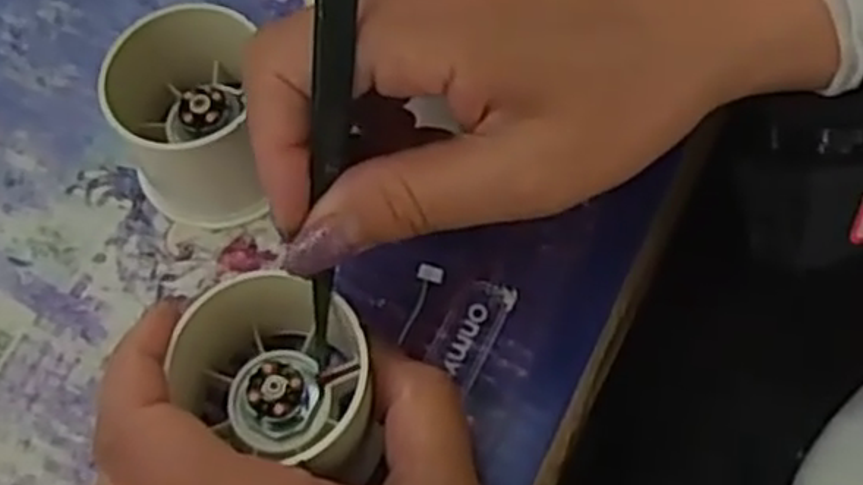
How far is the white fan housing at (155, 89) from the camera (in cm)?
31.1
